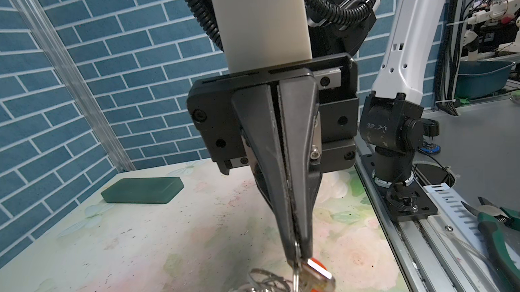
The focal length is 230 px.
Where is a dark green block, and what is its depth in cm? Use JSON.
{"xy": [137, 190], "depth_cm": 53.6}
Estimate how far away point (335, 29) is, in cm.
18.3
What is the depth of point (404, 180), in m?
0.38
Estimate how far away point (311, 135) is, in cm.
10.2
